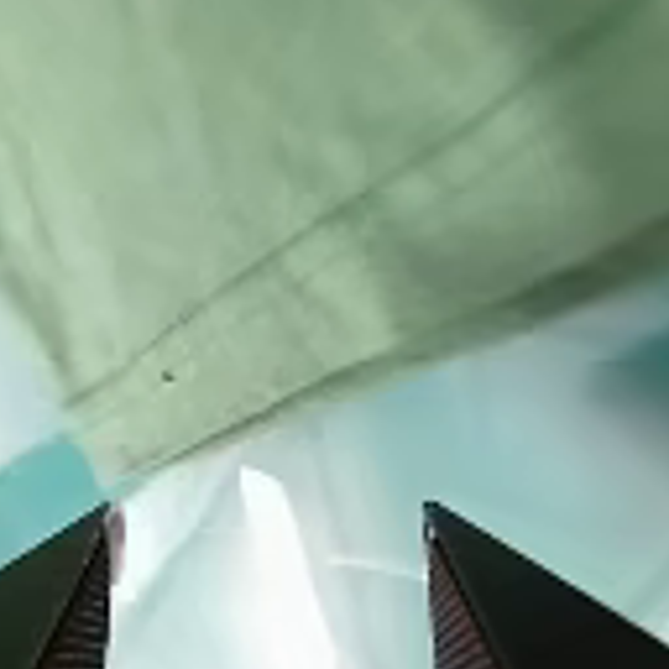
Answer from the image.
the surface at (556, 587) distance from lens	16.1 centimeters
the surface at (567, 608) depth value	15.4 centimeters
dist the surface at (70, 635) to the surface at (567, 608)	6.7 centimeters
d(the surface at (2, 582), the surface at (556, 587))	7.4 centimeters
